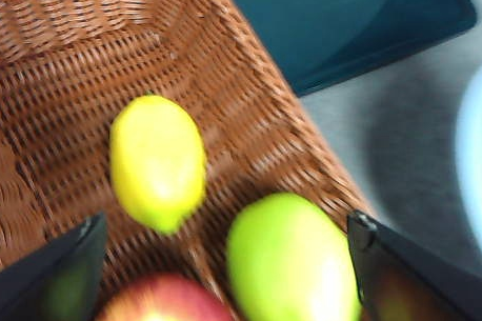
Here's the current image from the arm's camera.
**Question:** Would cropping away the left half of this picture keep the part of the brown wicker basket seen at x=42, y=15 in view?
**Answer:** No

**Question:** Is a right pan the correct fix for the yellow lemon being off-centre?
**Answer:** No

